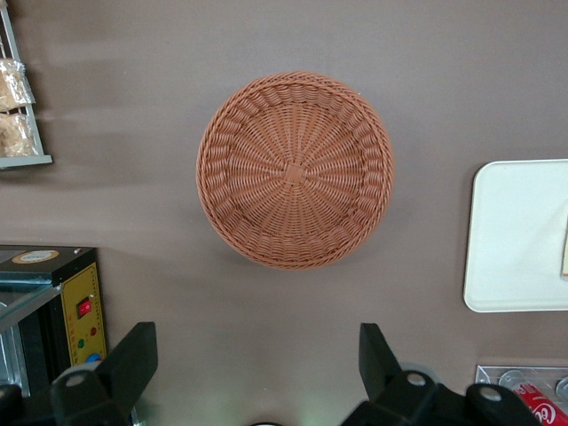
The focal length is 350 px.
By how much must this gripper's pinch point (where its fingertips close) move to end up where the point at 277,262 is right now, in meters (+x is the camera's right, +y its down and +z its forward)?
(-0.002, 0.018, 0.383)

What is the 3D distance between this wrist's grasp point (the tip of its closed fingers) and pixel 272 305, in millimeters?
471

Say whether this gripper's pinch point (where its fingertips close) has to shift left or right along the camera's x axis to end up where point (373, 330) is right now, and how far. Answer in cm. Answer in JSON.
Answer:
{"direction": "right", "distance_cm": 4.6}

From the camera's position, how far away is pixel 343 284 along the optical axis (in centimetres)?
60.9

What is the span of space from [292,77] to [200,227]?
0.287 metres

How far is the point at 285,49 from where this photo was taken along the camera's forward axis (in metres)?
0.521

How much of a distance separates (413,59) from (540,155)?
0.851ft

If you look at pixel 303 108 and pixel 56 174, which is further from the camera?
pixel 56 174

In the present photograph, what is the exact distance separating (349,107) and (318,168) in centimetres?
10.4

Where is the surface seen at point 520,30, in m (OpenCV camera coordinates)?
(0.347, -0.277, 0.508)

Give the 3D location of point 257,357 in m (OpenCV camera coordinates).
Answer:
(-0.054, 0.263, 0.647)

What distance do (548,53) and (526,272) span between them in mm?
352

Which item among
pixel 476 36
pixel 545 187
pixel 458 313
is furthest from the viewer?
pixel 458 313

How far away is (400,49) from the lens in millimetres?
518

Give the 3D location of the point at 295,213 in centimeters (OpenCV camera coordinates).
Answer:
(1.6, -0.7, 56.7)

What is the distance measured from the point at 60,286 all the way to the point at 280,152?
0.385 metres

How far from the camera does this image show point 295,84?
1.584 ft

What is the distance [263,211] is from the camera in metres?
0.568

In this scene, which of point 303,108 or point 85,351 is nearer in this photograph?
point 303,108

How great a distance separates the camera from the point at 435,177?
22.12 inches

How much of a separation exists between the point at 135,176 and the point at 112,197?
5.7 centimetres

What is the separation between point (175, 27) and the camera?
20.39 inches

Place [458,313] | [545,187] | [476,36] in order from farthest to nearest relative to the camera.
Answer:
[458,313] > [545,187] > [476,36]

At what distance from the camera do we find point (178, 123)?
0.551 meters

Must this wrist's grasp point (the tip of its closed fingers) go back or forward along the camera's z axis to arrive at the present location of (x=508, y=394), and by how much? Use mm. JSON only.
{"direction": "back", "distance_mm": 69}

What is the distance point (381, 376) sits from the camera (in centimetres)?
11.4

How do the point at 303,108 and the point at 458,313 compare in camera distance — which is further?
the point at 458,313
